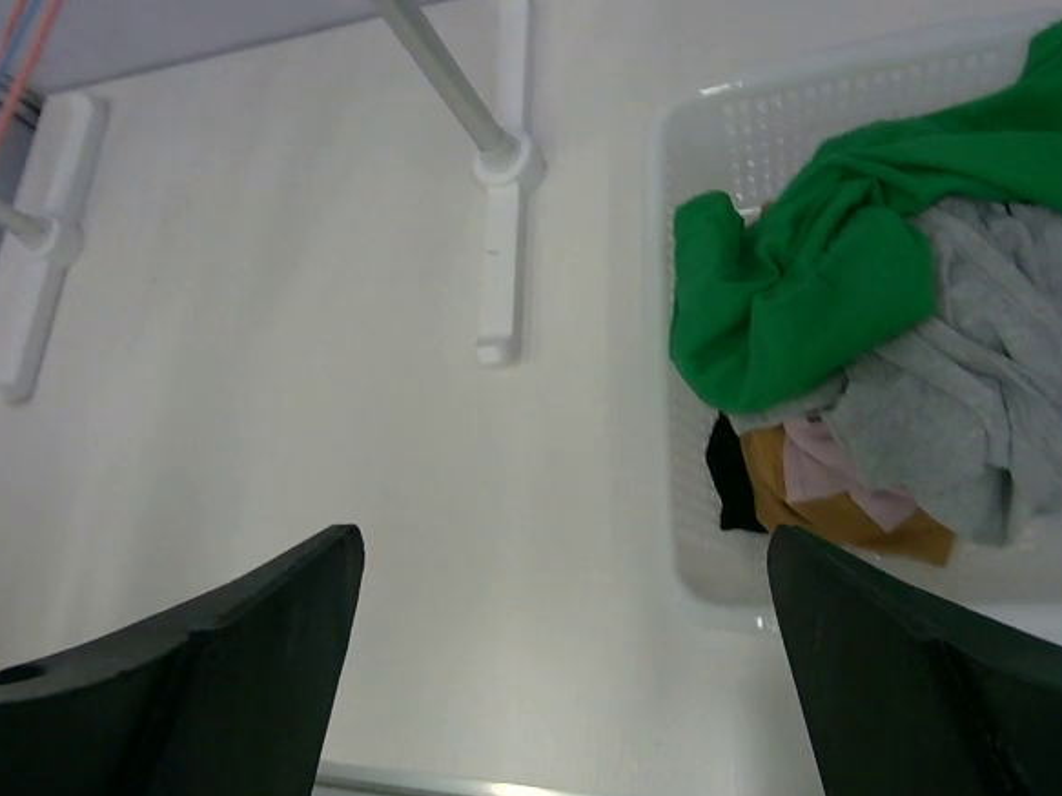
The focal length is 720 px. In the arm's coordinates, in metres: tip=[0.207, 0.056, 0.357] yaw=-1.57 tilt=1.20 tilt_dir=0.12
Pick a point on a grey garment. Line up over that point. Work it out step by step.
Grey garment: at (1021, 401)
Where the gripper would land: (710, 617)
Gap right in the picture ~ 0.150 m
Gap up in the picture ~ 0.087 m
Picture right, in the arm's axes = (cos(yaw), sin(yaw)) = (cos(-1.57), sin(-1.57)) = (0.001, -1.000)
Picture up, in the arm's axes = (-sin(yaw), cos(yaw)) = (1.000, 0.001)
Move = gap right * picture right + gap up * picture up = 0.150 * (0.001, -1.000) + 0.087 * (1.000, 0.001) = (0.087, -0.150) m
New position = tip + move = (0.207, 0.056) + (0.087, -0.150) = (0.294, -0.094) m
Distance to move = sqrt(0.087**2 + (-0.150)**2) = 0.173 m
Lined up already (within 0.02 m)? 0.173 >= 0.02, so no
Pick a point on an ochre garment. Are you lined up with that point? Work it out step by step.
Ochre garment: at (857, 514)
Where the gripper would land: (710, 617)
Gap right in the picture ~ 0.082 m
Gap up in the picture ~ 0.058 m
Picture right, in the arm's axes = (cos(yaw), sin(yaw)) = (cos(-1.57), sin(-1.57)) = (0.001, -1.000)
Picture up, in the arm's axes = (-sin(yaw), cos(yaw)) = (1.000, 0.001)
Move = gap right * picture right + gap up * picture up = 0.082 * (0.001, -1.000) + 0.058 * (1.000, 0.001) = (0.058, -0.082) m
New position = tip + move = (0.207, 0.056) + (0.058, -0.082) = (0.265, -0.026) m
Distance to move = sqrt(0.058**2 + (-0.082)**2) = 0.100 m
Lined up (within 0.02 m)? 0.100 >= 0.02, so no
